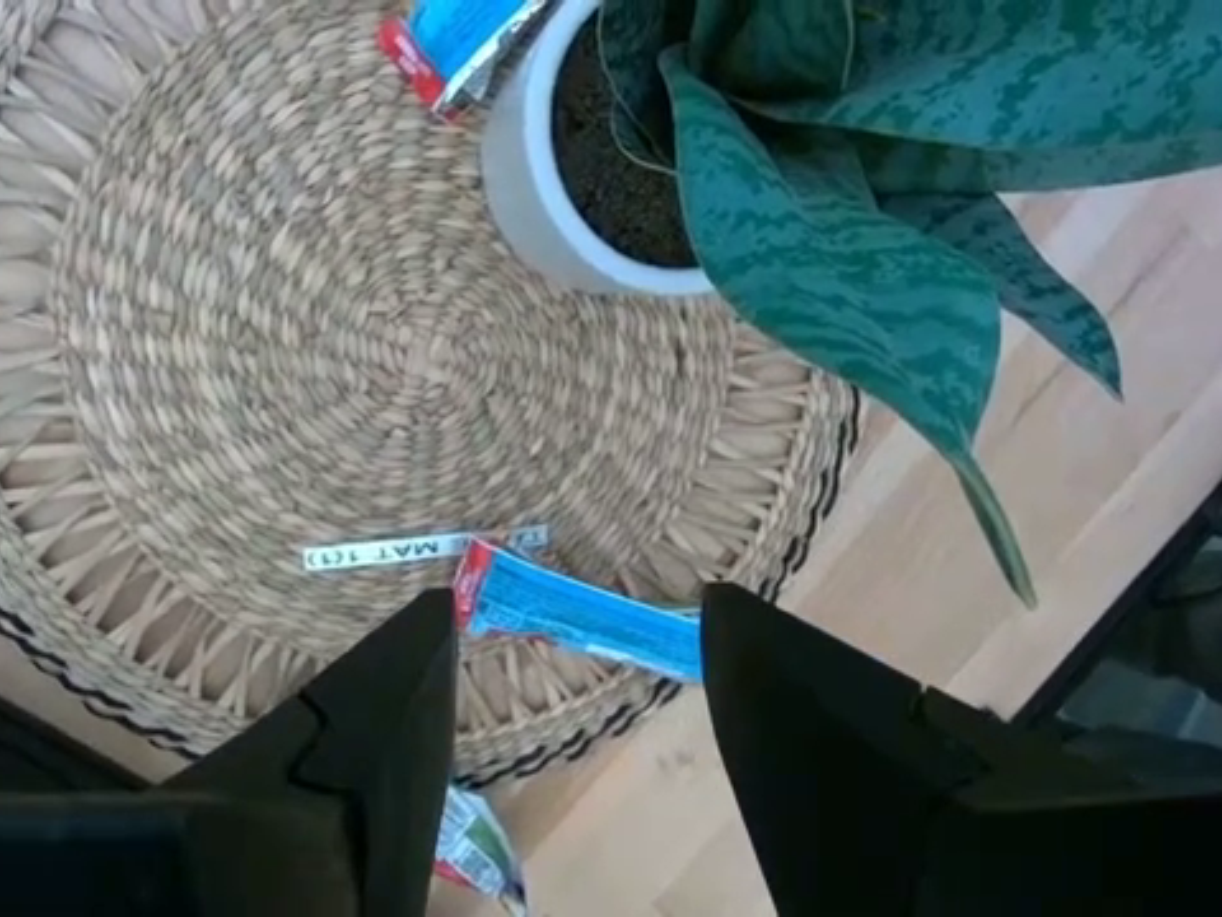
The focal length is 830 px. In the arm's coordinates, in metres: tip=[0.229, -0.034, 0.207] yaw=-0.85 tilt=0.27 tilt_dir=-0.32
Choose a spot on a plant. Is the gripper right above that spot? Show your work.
Plant: at (843, 118)
Spot straight below the gripper: (399, 401)
Error right in the picture ≈ 0.070 m
Error up in the picture ≈ 0.074 m
Picture right, in the arm's axes = (cos(yaw), sin(yaw)) = (cos(-0.85), sin(-0.85)) = (0.660, -0.751)
Picture up, in the arm's axes = (-sin(yaw), cos(yaw)) = (0.751, 0.660)
Move = error right * picture right + error up * picture up = 0.070 * (0.660, -0.751) + 0.074 * (0.751, 0.660) = (0.102, -0.004) m
Goal = tip + move = (0.229, -0.034) + (0.102, -0.004) = (0.331, -0.038) m
Distance to move = sqrt(0.102^2 + (-0.004)^2) = 0.102 m
Lined up (within 0.02 m)? 0.102 >= 0.02, so no
